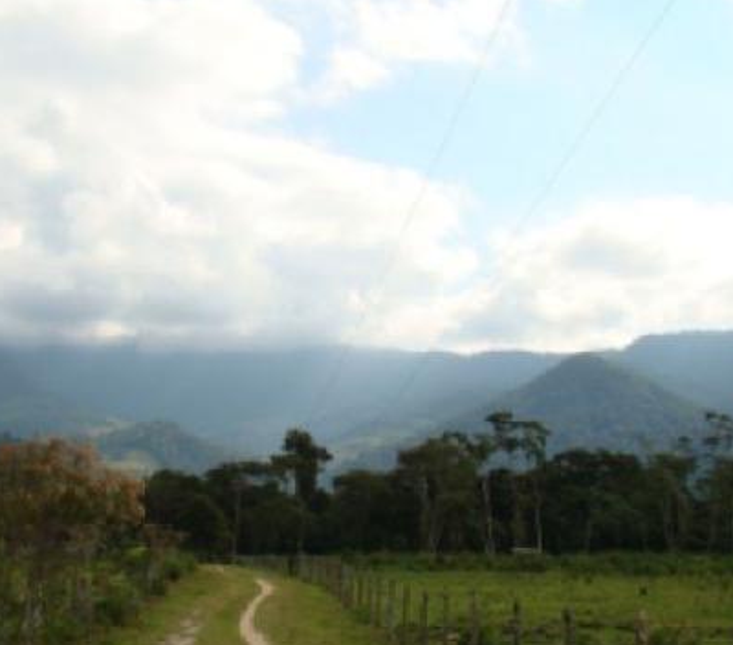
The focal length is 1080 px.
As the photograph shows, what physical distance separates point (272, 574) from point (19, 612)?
53.0m

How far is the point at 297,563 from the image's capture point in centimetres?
7910

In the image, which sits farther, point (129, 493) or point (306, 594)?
point (306, 594)

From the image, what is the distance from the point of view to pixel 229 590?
46631mm

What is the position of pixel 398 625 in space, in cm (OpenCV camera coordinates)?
(86, 819, 2895)

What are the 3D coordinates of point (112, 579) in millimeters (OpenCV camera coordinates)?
(-9726, 9879, 40998)

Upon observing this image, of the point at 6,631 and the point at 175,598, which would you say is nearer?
the point at 6,631

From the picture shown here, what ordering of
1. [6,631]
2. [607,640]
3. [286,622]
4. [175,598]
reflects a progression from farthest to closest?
1. [175,598]
2. [286,622]
3. [607,640]
4. [6,631]

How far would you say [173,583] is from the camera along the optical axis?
1793 inches

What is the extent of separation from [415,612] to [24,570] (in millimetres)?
16149

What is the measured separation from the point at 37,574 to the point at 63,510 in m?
1.28

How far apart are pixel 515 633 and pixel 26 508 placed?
919 centimetres

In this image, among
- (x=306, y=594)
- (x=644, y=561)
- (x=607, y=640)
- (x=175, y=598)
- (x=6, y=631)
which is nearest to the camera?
(x=6, y=631)

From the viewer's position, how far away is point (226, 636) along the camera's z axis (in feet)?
89.1

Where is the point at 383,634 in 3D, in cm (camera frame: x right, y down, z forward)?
(47, 852, 2923)

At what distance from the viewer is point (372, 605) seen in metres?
35.4

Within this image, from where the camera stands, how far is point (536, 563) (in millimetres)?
73285

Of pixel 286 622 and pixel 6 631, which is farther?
pixel 286 622

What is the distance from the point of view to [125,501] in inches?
884

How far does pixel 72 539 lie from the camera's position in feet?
70.5

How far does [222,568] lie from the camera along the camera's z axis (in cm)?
7373

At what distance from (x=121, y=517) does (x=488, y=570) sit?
53.4 meters

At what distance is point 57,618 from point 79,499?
477 cm
